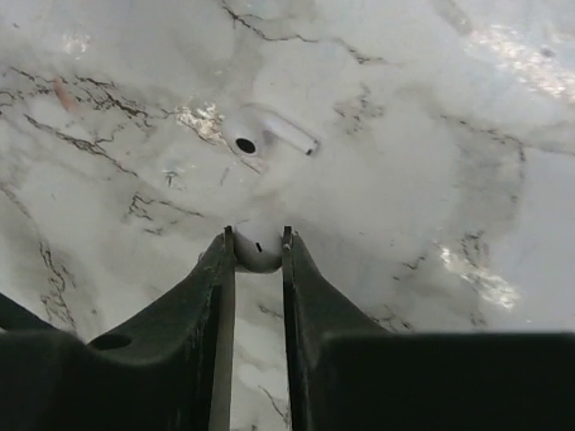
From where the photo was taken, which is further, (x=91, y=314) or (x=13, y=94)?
(x=91, y=314)

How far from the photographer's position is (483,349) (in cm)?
3.5

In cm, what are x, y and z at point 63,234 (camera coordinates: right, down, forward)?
(-8.8, 0.7, 19.4)

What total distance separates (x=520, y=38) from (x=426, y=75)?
0.096 ft

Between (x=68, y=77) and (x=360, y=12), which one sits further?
(x=68, y=77)

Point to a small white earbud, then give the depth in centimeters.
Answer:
[257,250], 14.3 centimeters

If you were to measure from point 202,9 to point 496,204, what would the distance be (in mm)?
117

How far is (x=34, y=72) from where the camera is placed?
175 millimetres

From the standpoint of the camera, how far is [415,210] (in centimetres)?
17.0

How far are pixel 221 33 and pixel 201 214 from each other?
0.064 m

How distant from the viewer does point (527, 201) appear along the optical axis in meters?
0.163

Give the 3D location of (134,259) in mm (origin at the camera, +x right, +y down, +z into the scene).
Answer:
(-59, 17, 193)

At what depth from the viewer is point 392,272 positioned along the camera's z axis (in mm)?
178

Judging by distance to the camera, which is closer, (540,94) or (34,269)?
(540,94)

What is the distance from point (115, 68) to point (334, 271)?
10.6cm

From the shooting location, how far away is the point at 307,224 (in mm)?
177

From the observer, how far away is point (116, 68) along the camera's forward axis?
17.0cm

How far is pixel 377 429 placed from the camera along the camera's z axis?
0.032 m
